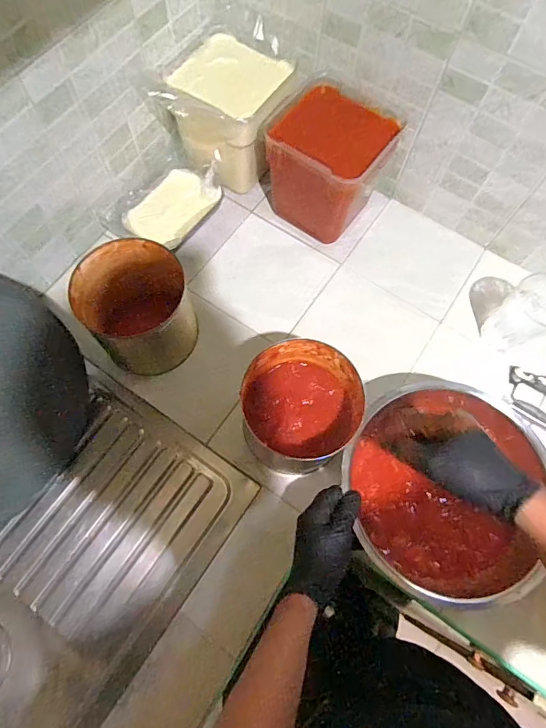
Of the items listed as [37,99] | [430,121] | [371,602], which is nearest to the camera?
[371,602]

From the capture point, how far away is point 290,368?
0.61 meters

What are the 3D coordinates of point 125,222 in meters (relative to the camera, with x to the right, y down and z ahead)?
(-0.260, -0.250, 0.756)

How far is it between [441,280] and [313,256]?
23.1cm

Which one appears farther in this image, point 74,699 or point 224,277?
point 224,277

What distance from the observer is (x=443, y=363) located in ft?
2.46

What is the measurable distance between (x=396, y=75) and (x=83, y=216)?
0.53m

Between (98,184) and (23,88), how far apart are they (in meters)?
0.18

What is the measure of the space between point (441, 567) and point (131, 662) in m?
0.43

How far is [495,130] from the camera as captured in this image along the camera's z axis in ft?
2.06

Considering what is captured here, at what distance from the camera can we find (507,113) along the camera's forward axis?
1.971 ft

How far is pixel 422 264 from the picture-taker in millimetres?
773

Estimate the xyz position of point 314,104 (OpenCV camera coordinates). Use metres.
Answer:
(0.068, -0.423, 0.702)

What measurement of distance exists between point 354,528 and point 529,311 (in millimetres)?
444

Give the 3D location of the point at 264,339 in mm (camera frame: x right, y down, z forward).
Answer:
(-15, -41, 729)

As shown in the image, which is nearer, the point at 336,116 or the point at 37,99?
the point at 37,99

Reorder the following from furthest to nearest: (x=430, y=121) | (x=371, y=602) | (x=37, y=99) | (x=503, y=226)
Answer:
(x=503, y=226)
(x=430, y=121)
(x=37, y=99)
(x=371, y=602)

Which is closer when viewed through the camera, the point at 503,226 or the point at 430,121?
the point at 430,121

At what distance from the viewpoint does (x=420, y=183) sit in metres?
0.77

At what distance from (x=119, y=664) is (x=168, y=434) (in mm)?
308

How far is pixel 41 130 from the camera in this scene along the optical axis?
576 mm

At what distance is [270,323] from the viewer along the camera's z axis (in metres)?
0.74

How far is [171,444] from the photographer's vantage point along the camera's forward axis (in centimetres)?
66.6
